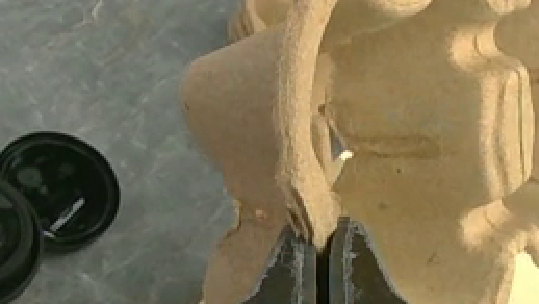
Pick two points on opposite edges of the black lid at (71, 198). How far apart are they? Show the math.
Actual size: about 8.8 cm
Edges: (28, 135), (98, 236)
Apparent size = sqrt((98 - 28)^2 + (236 - 135)^2) = 123 px
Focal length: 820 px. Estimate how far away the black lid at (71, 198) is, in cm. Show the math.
Depth = focal length * actual size / apparent size = 820 * 8.8 / 123 = 58.7 cm
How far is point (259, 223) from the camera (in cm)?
16.4
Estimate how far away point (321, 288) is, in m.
0.114
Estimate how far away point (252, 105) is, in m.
0.151
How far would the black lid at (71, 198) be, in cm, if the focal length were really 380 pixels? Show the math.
Depth = focal length * actual size / apparent size = 380 * 8.8 / 123 = 27.2 cm
